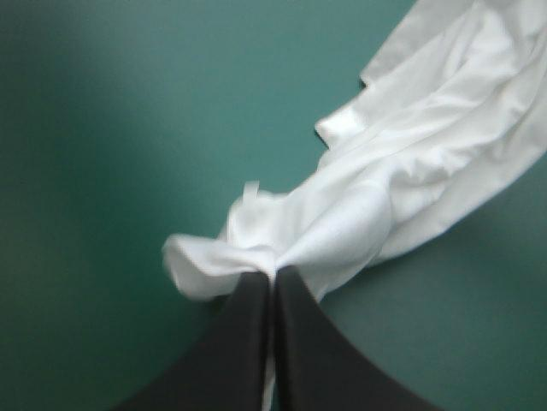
Say the depth of the spot at [284, 324].
(1) 15 millimetres (2) 27 millimetres (3) 88 millimetres (4) 49 millimetres
-> 3
Give the depth of the spot at [313, 390] relative to the camera.
(1) 91 millimetres (2) 44 millimetres (3) 63 millimetres
-> 3
depth of the spot at [180, 374]
(1) 69 millimetres (2) 33 millimetres
-> 1
At what distance from the camera does the spot at [338, 350] appear?
(1) 34 millimetres (2) 76 millimetres (3) 51 millimetres (4) 114 millimetres
-> 2
i need the depth for the spot at [358, 371]
(1) 70 millimetres (2) 273 millimetres (3) 138 millimetres (4) 35 millimetres
-> 1
Camera-to-spot at [202, 384] range?
(1) 41 millimetres (2) 26 millimetres (3) 17 millimetres (4) 65 millimetres
-> 4
